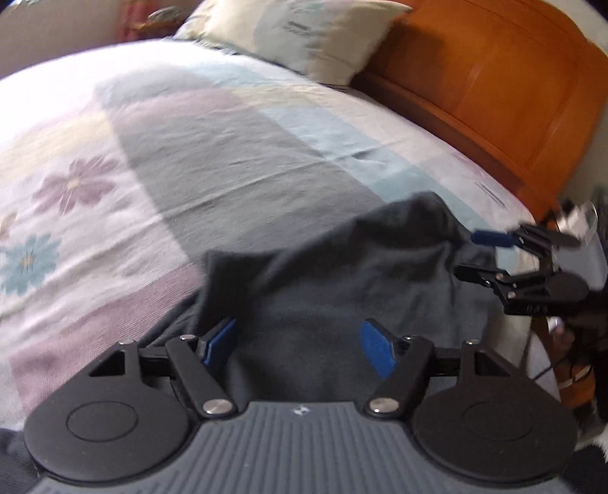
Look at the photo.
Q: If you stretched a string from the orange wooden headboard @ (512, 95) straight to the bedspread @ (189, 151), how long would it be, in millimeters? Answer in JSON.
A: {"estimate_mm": 771}
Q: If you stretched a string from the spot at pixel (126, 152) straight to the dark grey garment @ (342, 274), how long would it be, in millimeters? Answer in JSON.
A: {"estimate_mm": 282}
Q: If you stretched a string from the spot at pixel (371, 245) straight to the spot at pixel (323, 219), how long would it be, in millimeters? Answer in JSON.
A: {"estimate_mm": 55}
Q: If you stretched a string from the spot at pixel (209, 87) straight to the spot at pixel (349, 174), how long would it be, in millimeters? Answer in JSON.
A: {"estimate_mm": 352}
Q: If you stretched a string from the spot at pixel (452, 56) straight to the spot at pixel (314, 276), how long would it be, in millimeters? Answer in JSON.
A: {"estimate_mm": 787}
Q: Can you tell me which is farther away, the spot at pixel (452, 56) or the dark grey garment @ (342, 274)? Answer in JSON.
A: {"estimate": "spot at pixel (452, 56)"}
